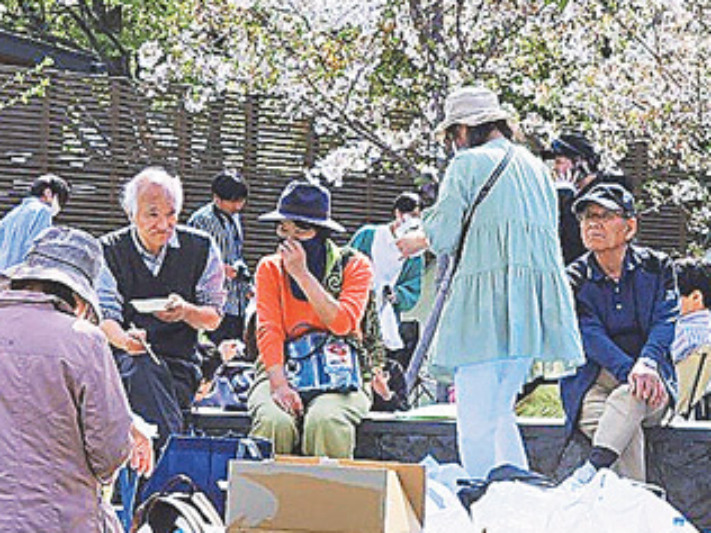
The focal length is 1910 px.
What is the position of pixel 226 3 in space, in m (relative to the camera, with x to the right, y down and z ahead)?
(-1.05, -2.13, 15.47)

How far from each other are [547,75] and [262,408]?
8.22 metres

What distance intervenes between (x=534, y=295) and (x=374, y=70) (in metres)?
7.12

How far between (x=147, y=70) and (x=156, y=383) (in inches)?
502

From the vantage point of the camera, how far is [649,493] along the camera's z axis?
7.06 meters

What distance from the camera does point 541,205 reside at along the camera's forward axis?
825 cm

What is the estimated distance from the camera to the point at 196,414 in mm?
9185

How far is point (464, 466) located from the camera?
8.09 m

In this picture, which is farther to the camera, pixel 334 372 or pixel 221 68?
pixel 221 68

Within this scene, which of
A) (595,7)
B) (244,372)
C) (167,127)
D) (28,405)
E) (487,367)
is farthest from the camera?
(167,127)

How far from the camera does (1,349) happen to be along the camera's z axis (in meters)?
5.83

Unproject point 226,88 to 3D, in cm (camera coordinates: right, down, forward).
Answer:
(-112, -154, 1660)

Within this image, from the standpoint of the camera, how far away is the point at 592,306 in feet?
28.3

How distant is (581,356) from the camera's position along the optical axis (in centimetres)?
816

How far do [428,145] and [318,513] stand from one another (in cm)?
909

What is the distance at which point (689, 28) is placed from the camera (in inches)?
604

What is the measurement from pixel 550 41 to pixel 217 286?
735 centimetres

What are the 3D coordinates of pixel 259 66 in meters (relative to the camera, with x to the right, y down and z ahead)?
(-0.77, -1.62, 15.49)

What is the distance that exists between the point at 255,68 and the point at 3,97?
345 cm

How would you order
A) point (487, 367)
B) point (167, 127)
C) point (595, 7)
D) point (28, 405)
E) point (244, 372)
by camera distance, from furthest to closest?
point (167, 127) > point (595, 7) > point (244, 372) > point (487, 367) > point (28, 405)

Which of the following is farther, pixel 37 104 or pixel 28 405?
pixel 37 104

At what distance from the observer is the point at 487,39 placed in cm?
1455

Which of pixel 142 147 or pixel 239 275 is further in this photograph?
pixel 142 147
